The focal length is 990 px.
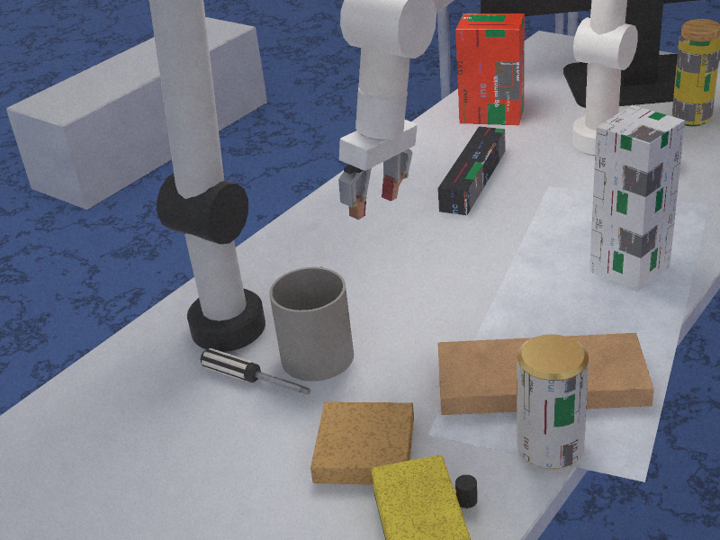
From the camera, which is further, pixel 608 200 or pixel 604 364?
pixel 608 200

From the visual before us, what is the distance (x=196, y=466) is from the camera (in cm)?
102.1

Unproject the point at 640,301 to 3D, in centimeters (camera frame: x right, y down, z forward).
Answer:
(33.3, 3.8, 117.9)

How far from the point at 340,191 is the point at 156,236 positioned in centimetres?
177.6

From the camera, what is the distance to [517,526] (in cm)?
91.8

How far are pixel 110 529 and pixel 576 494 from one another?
1083 mm

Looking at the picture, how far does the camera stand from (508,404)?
103.7 cm

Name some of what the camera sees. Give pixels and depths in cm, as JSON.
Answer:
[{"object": "screwdriver", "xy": [243, 369], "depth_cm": 111.2}, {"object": "mug", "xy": [314, 331], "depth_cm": 107.5}, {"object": "box", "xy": [493, 373], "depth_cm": 105.9}]

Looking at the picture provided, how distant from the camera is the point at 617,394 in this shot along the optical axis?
3.360 ft

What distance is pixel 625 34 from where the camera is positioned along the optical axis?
137.8 cm

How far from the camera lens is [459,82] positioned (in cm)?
156.7

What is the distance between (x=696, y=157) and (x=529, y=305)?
1.436 feet

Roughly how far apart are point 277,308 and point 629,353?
1.253ft

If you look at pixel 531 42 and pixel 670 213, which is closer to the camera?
pixel 670 213

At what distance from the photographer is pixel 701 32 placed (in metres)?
1.441

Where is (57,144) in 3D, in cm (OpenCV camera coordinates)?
(-84.7, -35.1, 277.6)

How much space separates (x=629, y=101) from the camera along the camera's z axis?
160.1 centimetres

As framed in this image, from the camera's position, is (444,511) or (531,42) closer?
(444,511)
